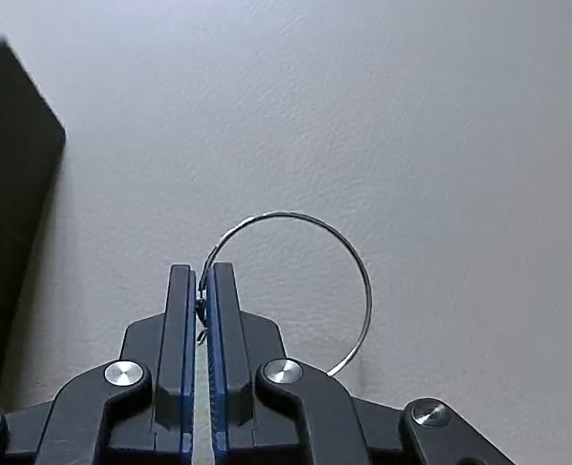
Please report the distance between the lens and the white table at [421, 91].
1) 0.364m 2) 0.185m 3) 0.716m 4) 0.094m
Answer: 2
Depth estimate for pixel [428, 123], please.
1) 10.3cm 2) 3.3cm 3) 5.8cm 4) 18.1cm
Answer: 4
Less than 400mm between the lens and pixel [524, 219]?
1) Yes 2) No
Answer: 1
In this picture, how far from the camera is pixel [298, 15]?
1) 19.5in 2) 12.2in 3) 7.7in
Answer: 3
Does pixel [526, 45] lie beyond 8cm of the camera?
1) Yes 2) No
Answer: 1
